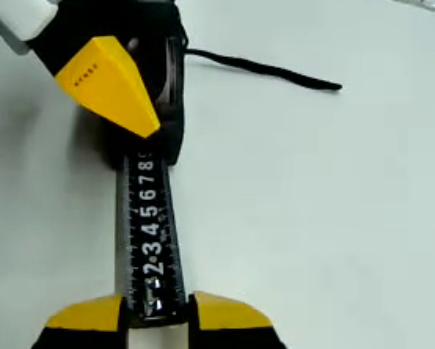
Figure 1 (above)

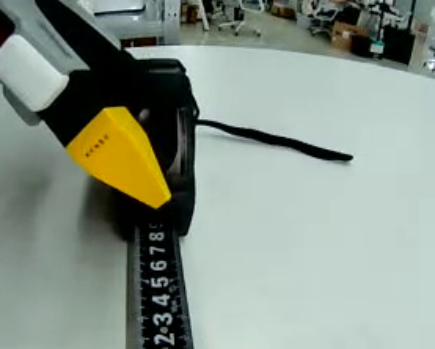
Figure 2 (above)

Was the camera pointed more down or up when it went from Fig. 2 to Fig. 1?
Down.

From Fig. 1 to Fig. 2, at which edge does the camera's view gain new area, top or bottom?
Top.

